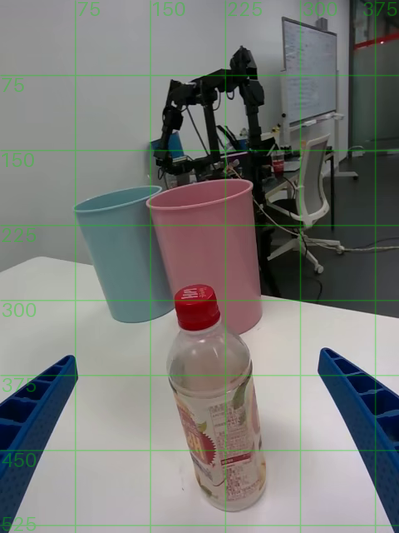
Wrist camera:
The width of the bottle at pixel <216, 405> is 6.4 centimetres.
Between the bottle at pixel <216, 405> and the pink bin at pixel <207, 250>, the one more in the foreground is the bottle.
